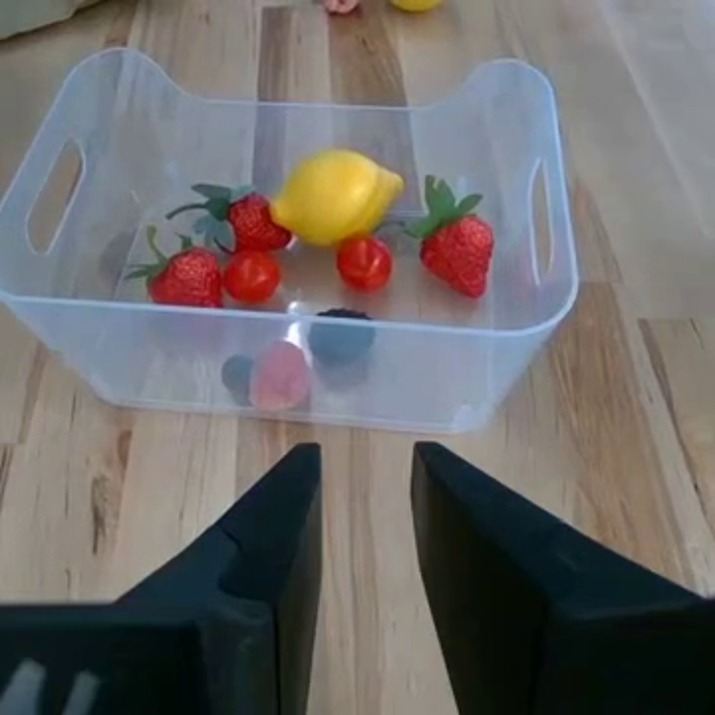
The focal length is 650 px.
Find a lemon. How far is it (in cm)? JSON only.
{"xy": [334, 195], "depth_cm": 27.6}
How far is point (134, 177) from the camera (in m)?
0.333
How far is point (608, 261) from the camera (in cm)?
31.0
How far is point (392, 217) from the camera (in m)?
0.328
